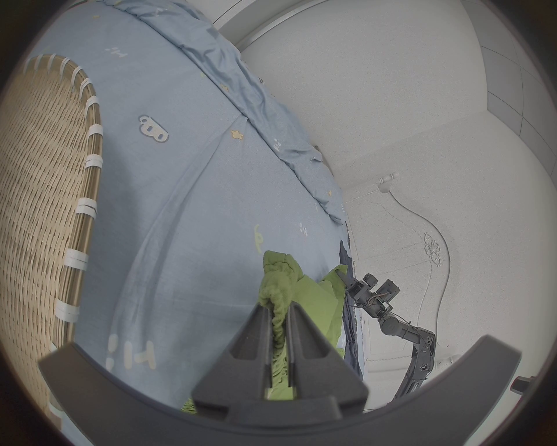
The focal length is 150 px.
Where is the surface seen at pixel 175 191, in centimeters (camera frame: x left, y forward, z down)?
(12.2, 15.6, -3.8)

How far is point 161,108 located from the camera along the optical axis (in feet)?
0.509

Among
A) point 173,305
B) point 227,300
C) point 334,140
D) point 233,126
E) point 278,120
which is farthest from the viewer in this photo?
point 334,140

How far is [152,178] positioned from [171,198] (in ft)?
0.108

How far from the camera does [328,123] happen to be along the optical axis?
126.3 cm

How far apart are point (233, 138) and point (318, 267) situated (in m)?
0.415

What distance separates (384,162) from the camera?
4.074 ft

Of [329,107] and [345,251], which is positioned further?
[329,107]

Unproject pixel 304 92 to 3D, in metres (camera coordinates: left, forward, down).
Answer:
(-0.225, 1.047, -1.147)

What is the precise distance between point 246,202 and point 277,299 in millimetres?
210

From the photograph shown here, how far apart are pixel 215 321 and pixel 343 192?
1453mm

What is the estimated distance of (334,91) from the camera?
1.020 m

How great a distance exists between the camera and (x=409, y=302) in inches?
25.40

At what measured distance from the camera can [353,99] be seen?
104.6cm

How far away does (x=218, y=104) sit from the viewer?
0.922ft

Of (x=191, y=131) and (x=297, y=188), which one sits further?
(x=297, y=188)

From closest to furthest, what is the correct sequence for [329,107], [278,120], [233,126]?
[233,126]
[278,120]
[329,107]

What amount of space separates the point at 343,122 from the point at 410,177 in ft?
2.671

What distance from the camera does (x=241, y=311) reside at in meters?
0.180

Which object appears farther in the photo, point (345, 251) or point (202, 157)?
point (345, 251)

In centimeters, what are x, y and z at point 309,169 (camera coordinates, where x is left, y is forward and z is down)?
(-12.4, 57.6, -21.5)

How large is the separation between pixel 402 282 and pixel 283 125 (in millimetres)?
1055

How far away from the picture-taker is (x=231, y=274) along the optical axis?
0.623 feet
